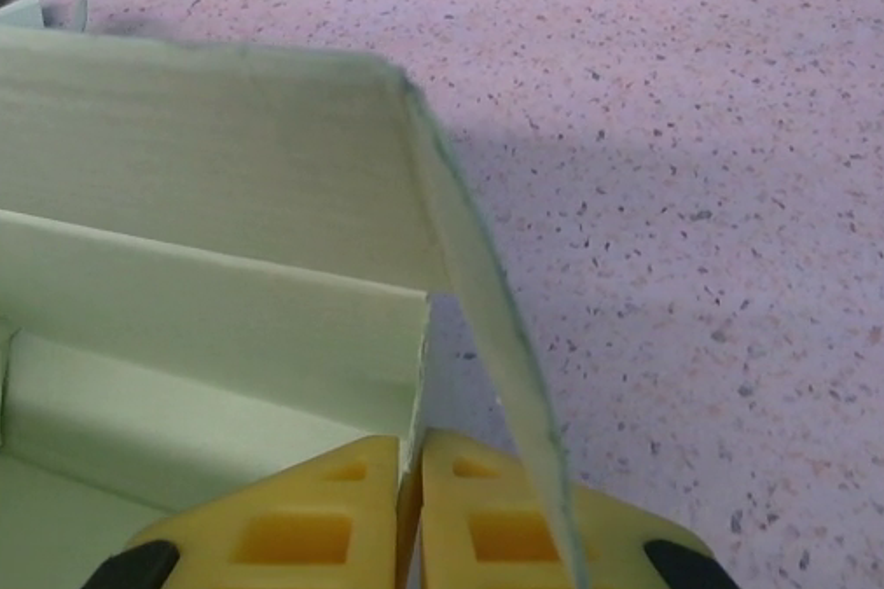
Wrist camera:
In gripper-forward terms, how far away is the paper box at 30,270 from the tips? No need to be exact. 6 centimeters.
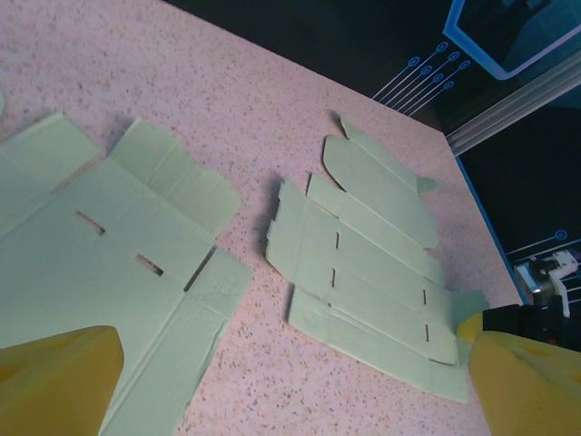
In gripper-forward terms, how far away is the green paper at 73,244 from the tips? No need to be exact. 11 centimeters.
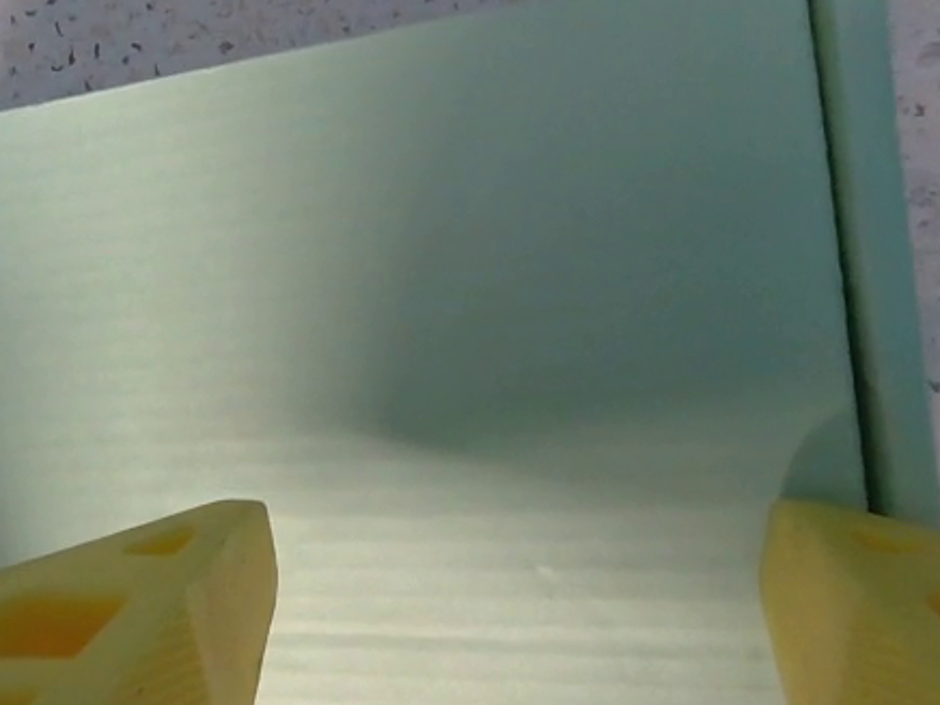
In gripper-forward terms, how far away is the pale green paper box at 516,294 from the tips? No need to be exact. 2 centimeters.
